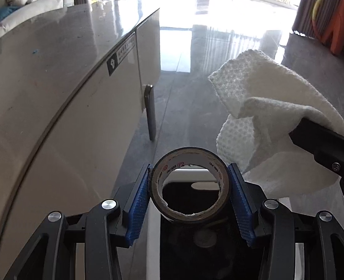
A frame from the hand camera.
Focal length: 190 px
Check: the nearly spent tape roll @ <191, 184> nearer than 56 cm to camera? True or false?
true
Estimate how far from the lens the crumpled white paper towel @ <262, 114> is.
10.7 cm
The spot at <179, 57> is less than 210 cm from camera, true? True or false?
true
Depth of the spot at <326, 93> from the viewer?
81.3 cm
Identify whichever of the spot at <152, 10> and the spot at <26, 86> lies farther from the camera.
the spot at <152, 10>
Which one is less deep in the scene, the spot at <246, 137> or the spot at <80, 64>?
the spot at <246, 137>
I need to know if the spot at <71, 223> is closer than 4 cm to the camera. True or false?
false
